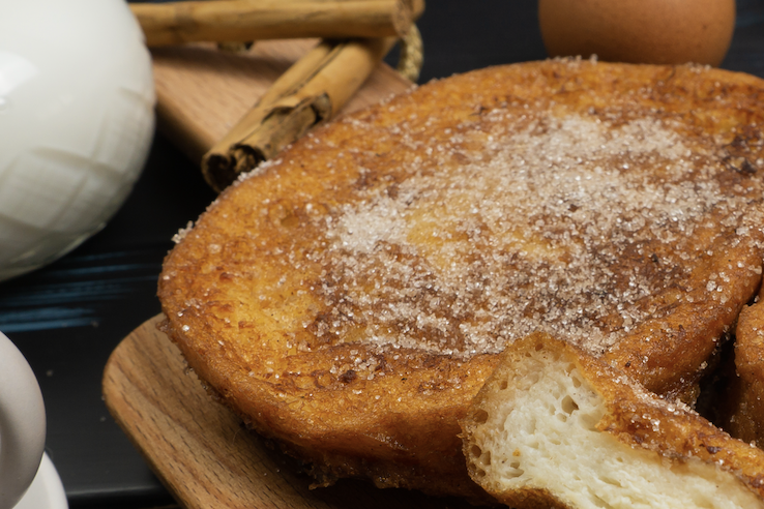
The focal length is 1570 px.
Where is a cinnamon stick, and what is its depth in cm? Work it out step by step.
Location: (286, 15)
Endpoints: (141, 24), (422, 6)
Span in the image = sqrt((422 - 141)^2 + (24 - 6)^2) = 282 px
Actual span ≈ 6.1 cm
Distance = focal length * actual span / span in the image = 1570 * 6.1 / 282 = 34.0 cm
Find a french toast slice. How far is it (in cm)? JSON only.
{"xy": [489, 249], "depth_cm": 26.7}
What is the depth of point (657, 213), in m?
0.274
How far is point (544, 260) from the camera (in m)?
0.265
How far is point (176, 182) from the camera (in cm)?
33.5
